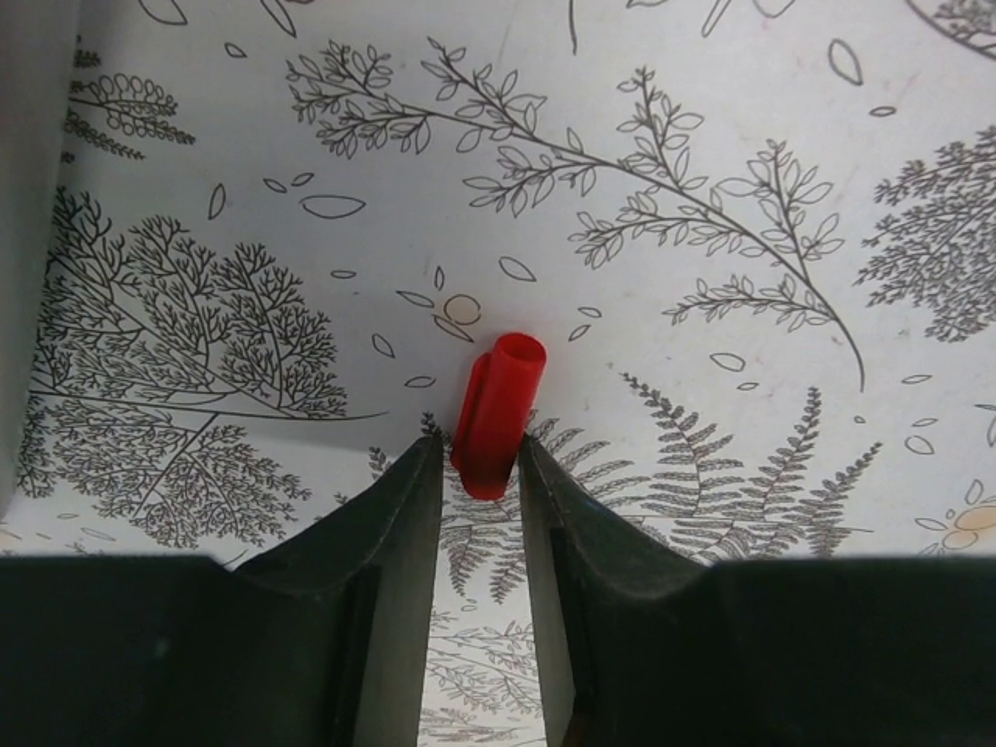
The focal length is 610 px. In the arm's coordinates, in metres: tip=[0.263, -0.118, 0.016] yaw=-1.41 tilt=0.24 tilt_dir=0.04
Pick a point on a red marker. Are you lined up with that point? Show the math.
Red marker: at (503, 385)
Going straight down, the gripper lands at: (480, 452)
Offset right in the picture ≈ 0.004 m
Offset up in the picture ≈ 0.027 m
Picture right, in the arm's axes = (cos(yaw), sin(yaw)) = (cos(-1.41), sin(-1.41)) = (0.160, -0.987)
Picture up, in the arm's axes = (-sin(yaw), cos(yaw)) = (0.987, 0.160)
Move = offset right · picture right + offset up · picture up = 0.004 · (0.160, -0.987) + 0.027 · (0.987, 0.160) = (0.027, 0.000) m
New position = tip + move = (0.263, -0.118) + (0.027, 0.000) = (0.290, -0.118) m
Distance to move = √(0.027² + 0.000²) = 0.027 m
Lined up (within 0.02 m)? 0.027 ≥ 0.02, so no
